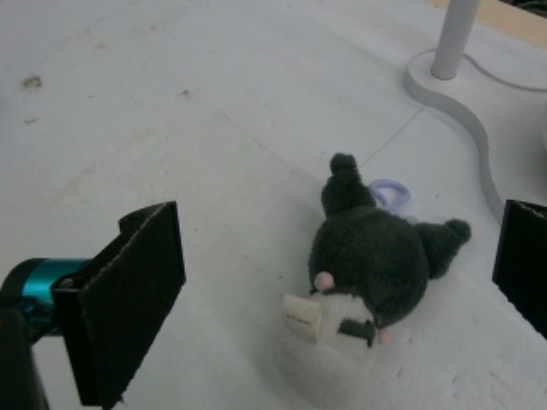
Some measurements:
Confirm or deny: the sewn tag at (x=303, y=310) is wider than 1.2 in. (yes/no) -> no
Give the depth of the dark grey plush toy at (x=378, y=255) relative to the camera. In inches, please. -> 7 in
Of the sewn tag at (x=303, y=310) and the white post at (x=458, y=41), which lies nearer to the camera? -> the sewn tag
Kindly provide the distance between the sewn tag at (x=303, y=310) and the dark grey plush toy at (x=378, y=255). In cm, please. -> 5 cm
